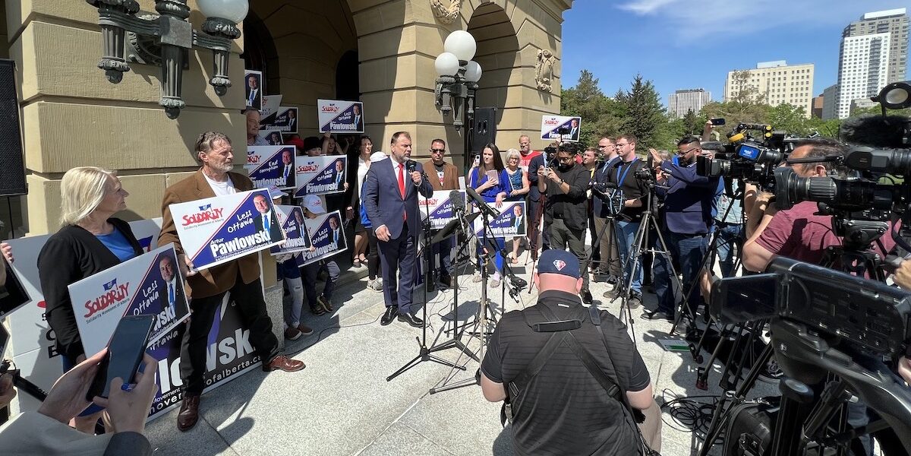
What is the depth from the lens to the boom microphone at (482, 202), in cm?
369.7
